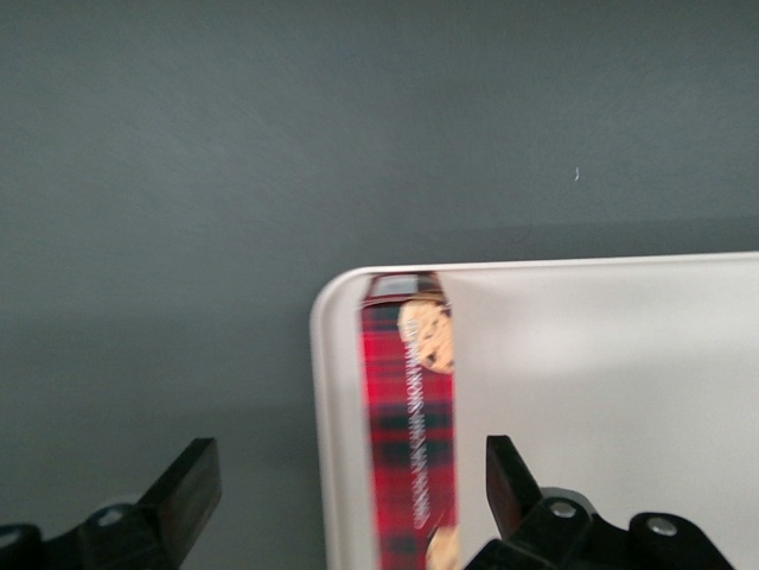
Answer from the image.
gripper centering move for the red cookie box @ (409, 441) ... 2.4 cm right, 1.6 cm down
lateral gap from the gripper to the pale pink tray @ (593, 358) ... 13.4 cm right
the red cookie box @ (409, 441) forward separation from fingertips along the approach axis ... 2.9 cm
